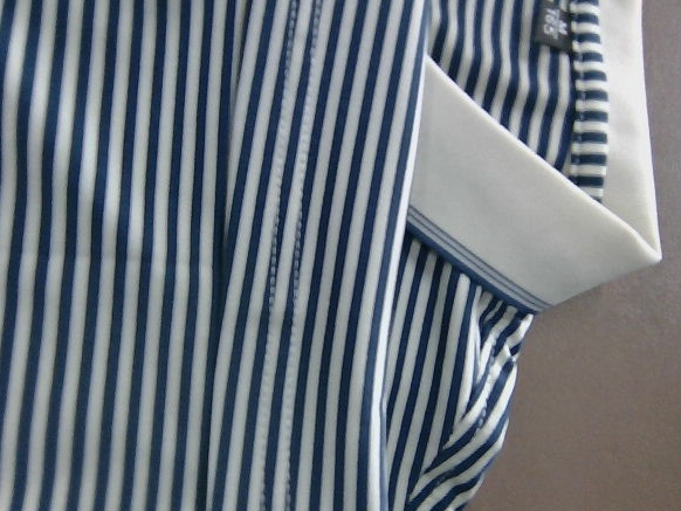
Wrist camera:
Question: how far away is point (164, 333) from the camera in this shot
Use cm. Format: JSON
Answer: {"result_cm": 13.9}

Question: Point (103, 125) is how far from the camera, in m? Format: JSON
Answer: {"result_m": 0.138}

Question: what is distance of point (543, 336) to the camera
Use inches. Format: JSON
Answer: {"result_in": 6.8}

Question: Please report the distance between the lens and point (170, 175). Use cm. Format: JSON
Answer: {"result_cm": 14.3}

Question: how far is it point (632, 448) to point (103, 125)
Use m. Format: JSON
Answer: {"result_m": 0.191}

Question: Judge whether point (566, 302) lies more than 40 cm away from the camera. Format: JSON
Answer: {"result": false}

